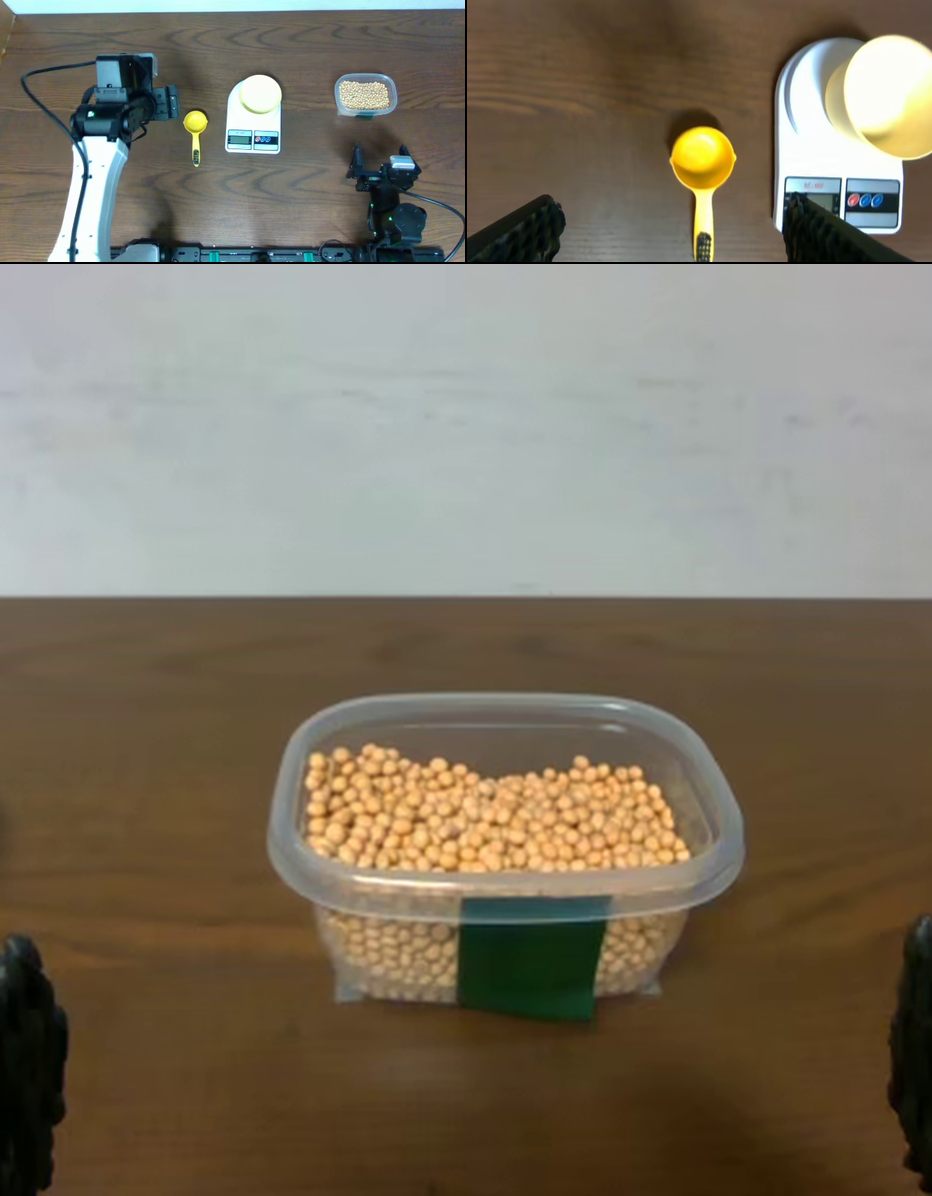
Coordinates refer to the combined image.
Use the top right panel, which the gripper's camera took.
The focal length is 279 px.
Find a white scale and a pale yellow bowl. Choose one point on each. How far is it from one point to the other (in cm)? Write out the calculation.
White scale: at (802, 132), depth ≈ 29.6 cm
Pale yellow bowl: at (895, 93), depth ≈ 29.1 cm
Offset in the image plane ≈ 10.6 cm
Depth offset = 29.6 - 29.1 = 0.5 cm
Total distance = √(offset in the image plane² + depth offset²) = √(10.6² + 0.5²) = 10.6 cm
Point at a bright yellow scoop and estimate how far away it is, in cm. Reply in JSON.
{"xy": [701, 158], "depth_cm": 30.8}
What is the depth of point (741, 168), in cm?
31.6
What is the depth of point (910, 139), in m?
0.277
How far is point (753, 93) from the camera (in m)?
0.330
